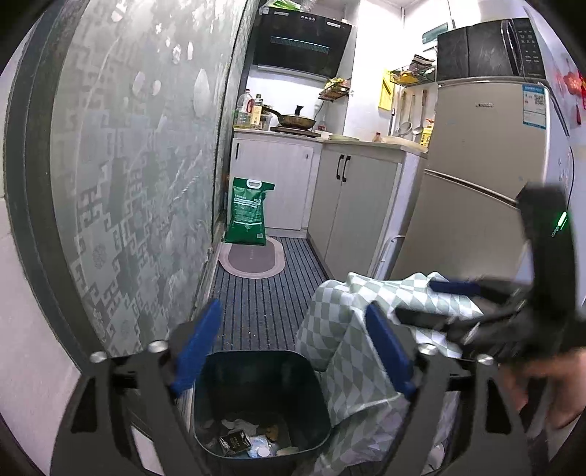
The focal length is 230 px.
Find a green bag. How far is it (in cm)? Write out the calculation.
Location: (247, 220)
Endpoints: (244, 244), (254, 180)
Size in pixels = √((254 − 244)² + (244 − 180)²) = 65 px
Actual size ≈ 42.0 cm
Depth = focal length × actual size / size in pixels = 230 × 42.0 / 65 = 148.6 cm
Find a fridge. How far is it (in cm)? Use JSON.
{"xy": [458, 212], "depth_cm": 45.6}
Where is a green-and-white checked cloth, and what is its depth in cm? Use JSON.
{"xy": [367, 410], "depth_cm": 20.9}
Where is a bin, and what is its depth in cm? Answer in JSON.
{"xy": [261, 387], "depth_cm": 44.4}
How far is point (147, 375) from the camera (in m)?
0.06
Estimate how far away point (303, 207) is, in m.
1.57
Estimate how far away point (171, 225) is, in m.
0.45
